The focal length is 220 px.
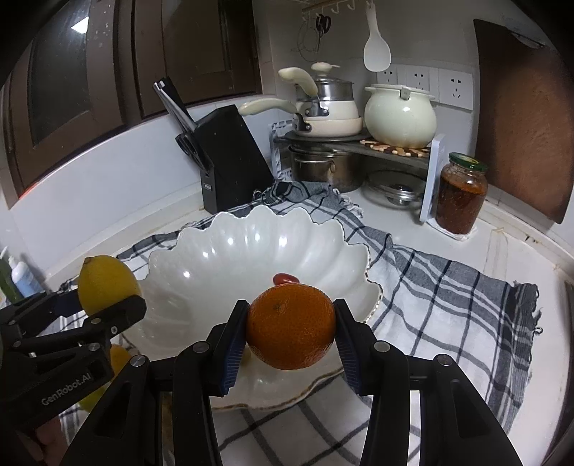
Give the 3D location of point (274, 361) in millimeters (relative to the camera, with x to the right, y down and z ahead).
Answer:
(-7, 54, 94)

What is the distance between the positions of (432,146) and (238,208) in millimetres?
399

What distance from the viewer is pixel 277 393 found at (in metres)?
0.147

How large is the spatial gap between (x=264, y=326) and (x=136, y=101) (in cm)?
58.7

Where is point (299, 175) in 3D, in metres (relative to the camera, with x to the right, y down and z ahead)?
(0.021, -0.174, 0.525)

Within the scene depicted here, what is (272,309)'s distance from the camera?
0.333 ft

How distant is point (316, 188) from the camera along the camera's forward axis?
470 millimetres

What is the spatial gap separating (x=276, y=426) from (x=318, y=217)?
13.68 inches

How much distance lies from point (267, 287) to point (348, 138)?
0.363 meters

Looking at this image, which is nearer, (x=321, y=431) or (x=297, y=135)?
(x=321, y=431)

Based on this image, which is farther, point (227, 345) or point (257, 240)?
point (257, 240)

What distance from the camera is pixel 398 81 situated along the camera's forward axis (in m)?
0.384

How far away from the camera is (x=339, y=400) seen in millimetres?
170

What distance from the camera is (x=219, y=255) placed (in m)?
0.325

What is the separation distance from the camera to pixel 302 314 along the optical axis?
0.097 m

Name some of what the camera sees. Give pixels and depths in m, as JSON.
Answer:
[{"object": "lemon", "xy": [107, 283], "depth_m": 0.109}, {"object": "checked cloth", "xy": [448, 298], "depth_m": 0.239}, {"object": "jar", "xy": [461, 194], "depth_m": 0.301}]

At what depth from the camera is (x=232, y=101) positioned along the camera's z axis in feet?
1.549

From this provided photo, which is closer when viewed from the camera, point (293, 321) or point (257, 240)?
point (293, 321)
